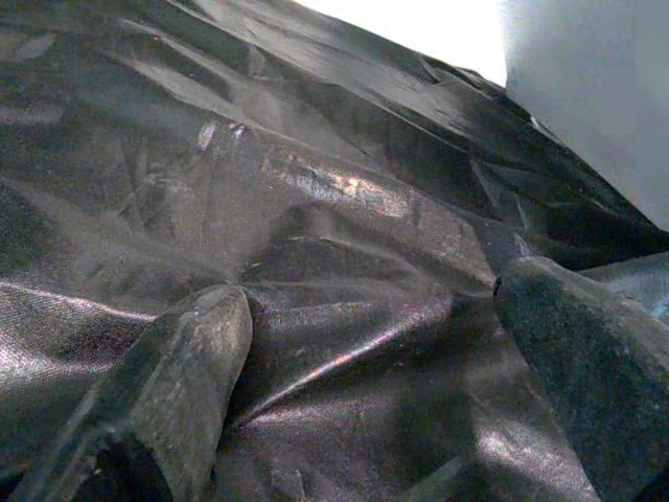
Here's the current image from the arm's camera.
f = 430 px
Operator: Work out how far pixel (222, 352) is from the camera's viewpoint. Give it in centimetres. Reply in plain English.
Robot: Pixel (222, 352) is at a depth of 8.5 cm.
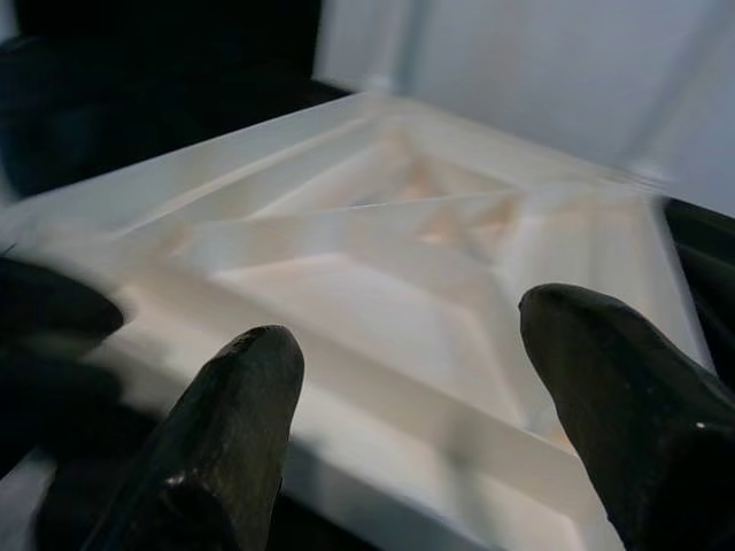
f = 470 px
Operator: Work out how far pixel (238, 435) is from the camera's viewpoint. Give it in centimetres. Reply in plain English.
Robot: Pixel (238, 435) is at a depth of 6.7 cm.
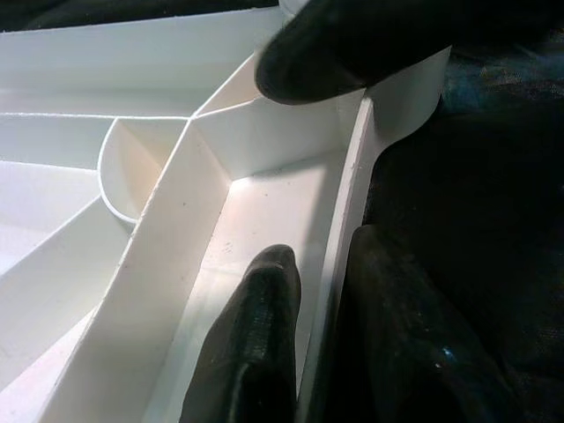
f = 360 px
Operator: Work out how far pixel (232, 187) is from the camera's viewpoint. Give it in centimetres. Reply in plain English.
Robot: Pixel (232, 187) is at a depth of 15.9 cm.
